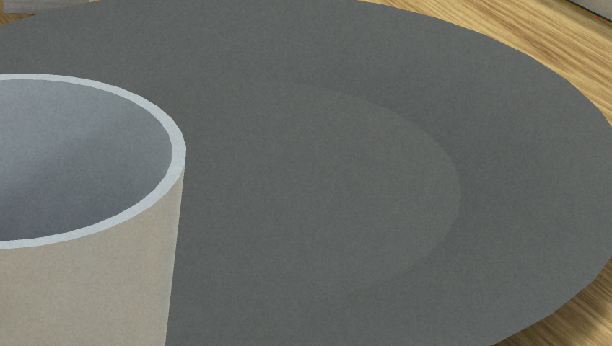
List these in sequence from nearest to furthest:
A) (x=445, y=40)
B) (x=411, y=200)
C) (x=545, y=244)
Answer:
(x=545, y=244)
(x=411, y=200)
(x=445, y=40)

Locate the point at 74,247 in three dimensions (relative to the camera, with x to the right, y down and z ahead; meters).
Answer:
(-0.046, 0.015, 0.353)

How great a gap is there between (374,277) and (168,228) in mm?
162

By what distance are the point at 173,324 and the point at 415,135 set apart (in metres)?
0.145

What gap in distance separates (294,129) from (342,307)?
0.113 m

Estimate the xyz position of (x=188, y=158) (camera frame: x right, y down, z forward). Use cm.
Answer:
(-3.9, -0.5, 58.9)

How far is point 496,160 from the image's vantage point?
1.919 feet

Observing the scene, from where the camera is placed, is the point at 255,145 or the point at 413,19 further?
the point at 413,19

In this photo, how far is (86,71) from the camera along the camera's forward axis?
2.077 ft

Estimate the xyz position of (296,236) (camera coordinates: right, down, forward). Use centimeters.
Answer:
(-0.3, 2.0, 54.9)

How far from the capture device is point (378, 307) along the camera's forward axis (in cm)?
50.6

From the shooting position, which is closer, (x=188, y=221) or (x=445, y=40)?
(x=188, y=221)

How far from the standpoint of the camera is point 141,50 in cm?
64.7

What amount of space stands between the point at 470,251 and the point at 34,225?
16.0 cm

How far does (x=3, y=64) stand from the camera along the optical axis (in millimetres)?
628

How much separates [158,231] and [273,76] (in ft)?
0.905

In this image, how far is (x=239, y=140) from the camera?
1.970 feet

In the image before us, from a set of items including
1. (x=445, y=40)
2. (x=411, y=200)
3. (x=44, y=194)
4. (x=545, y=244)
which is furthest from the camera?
(x=445, y=40)

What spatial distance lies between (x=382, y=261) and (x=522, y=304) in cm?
5.4

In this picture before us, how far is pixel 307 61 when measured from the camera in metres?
0.646

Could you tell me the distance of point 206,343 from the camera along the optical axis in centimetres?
48.6

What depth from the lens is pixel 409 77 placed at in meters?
0.633
